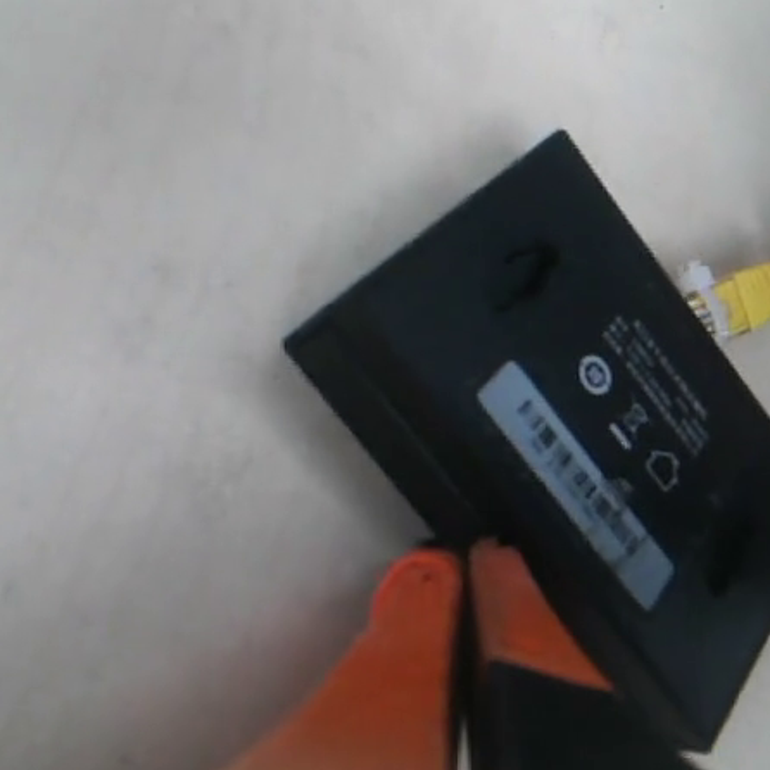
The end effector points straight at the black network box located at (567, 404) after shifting 13mm right and 27mm up.
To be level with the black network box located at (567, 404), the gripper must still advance 8mm.
